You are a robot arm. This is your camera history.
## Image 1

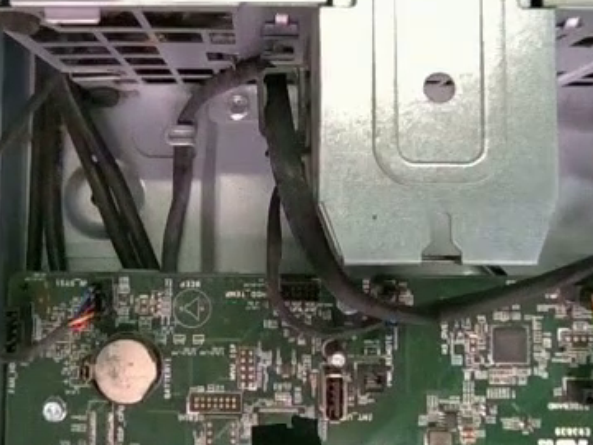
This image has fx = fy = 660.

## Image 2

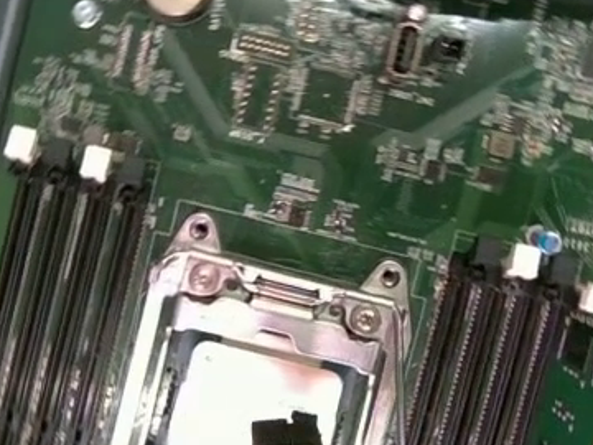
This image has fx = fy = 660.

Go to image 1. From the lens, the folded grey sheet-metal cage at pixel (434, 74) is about 13.3 cm away.
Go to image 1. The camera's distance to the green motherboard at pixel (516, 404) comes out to 21.8 cm.
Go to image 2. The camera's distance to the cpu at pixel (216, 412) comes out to 18.3 cm.
